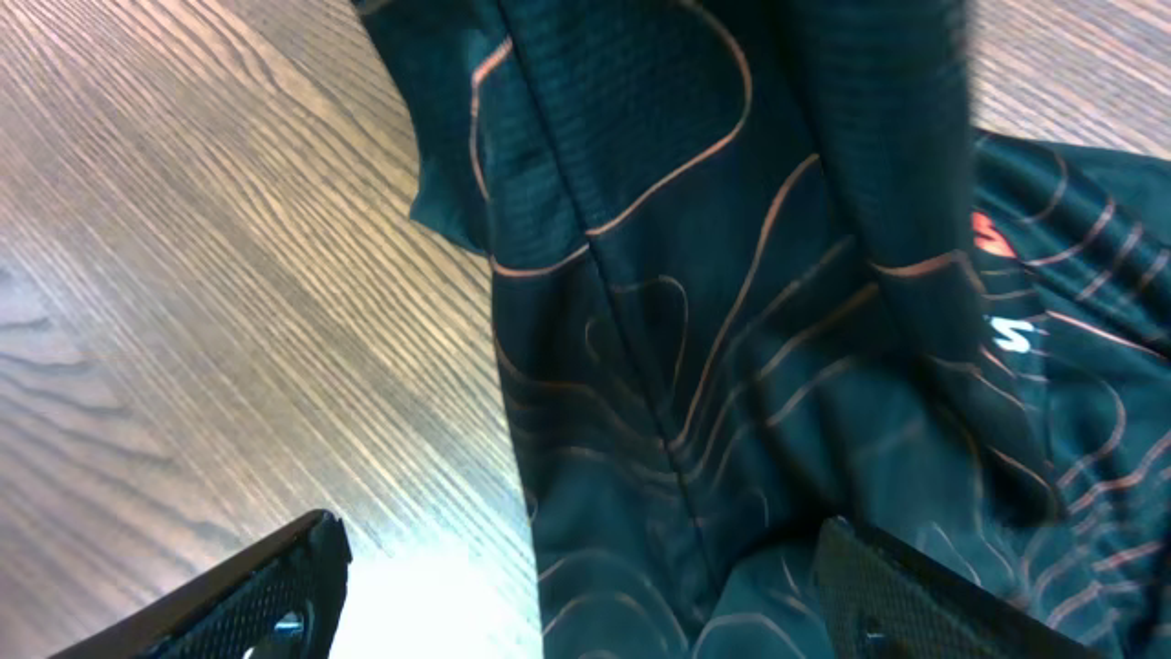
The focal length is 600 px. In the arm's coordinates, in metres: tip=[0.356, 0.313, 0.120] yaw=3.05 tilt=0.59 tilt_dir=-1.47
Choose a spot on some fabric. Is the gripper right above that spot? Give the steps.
Fabric: pixel (831, 290)
Spot straight below the gripper: (622, 478)
Offset right in the picture ≈ 0.071 m
Offset up in the picture ≈ 0.063 m
Picture right, in the arm's axes = (cos(yaw), sin(yaw)) = (cos(3.05), sin(3.05)) = (-0.996, 0.091)
Picture up, in the arm's axes = (-sin(yaw), cos(yaw)) = (-0.091, -0.996)
Move = offset right × picture right + offset up × picture up = 0.071 × (-0.996, 0.091) + 0.063 × (-0.091, -0.996) = (-0.076, -0.056) m
Target = tip + move = (0.356, 0.313) + (-0.076, -0.056) = (0.280, 0.257) m
Distance to move = √((-0.076)² + (-0.056)²) = 0.094 m
Lined up (within 0.02 m)? 0.094 ≥ 0.02, so no
